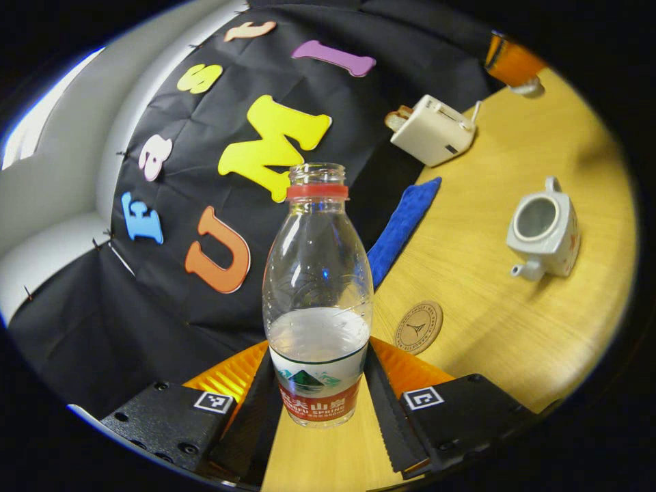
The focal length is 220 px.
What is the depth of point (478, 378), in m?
0.065
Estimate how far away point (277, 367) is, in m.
0.105
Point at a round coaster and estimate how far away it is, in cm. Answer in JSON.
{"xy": [417, 339], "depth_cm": 25.0}
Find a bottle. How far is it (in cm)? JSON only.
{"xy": [317, 284], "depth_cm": 9.5}
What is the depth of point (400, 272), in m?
0.431
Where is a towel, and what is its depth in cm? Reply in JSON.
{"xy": [417, 197], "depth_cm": 50.9}
